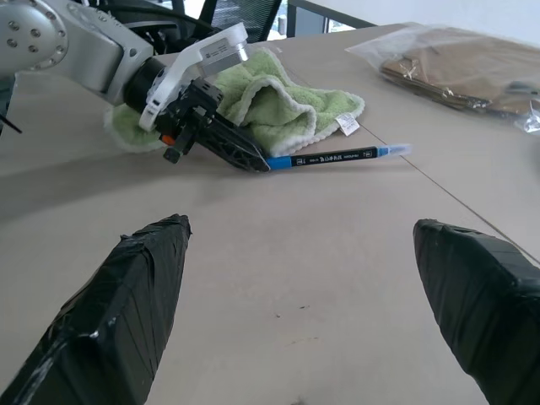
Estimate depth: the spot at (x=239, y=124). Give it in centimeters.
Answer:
The camera is 34.1 centimeters from the spot at (x=239, y=124).
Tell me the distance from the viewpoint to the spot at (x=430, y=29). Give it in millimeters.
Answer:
About 526 millimeters from the camera.
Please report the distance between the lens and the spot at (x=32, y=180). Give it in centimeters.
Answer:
Close to 31.8 centimeters.
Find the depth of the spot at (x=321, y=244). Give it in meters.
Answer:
I'd estimate 0.253 meters.
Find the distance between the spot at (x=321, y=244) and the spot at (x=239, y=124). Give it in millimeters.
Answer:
~158 millimeters
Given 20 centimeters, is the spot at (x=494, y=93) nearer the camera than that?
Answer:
No
